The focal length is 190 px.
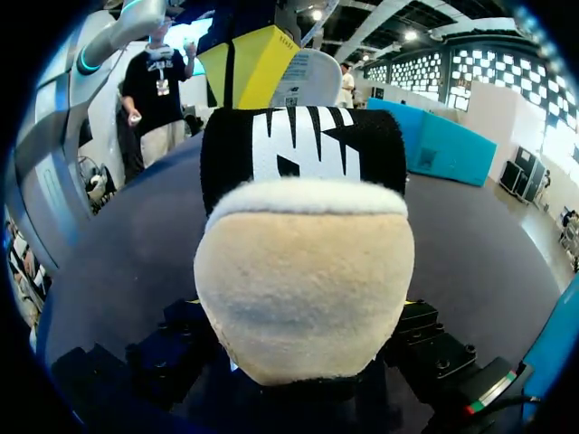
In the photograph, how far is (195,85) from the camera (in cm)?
311.3

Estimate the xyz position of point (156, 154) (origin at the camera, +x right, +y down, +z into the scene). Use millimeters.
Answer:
(-939, -439, 900)

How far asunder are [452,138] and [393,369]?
0.44 m

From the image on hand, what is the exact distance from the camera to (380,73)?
468.4cm

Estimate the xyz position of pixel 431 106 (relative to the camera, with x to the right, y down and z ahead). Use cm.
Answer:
(414.0, -370.9, 417.3)

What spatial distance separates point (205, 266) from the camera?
4.8cm

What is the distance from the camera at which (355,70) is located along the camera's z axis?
485.5 cm

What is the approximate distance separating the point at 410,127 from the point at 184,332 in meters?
0.46

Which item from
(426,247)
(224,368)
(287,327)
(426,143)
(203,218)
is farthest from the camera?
(426,143)

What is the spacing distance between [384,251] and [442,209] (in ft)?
0.97

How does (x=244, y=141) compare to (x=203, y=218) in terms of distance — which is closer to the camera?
(x=244, y=141)

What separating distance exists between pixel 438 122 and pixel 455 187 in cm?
15.4

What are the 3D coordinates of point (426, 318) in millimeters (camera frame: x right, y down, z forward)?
(54, 42, 62)

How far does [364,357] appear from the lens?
5.0 cm

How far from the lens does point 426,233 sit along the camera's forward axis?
205 millimetres

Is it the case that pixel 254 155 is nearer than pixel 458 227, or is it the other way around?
pixel 254 155

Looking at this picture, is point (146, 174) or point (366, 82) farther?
point (366, 82)

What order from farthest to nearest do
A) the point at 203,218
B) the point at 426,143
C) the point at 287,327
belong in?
1. the point at 426,143
2. the point at 203,218
3. the point at 287,327

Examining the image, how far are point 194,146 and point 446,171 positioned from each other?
0.68 metres

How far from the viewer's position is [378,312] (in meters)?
0.05

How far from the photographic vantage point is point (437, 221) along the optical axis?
0.742 feet

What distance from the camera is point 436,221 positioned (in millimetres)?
226

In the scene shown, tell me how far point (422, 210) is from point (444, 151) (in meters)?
0.20
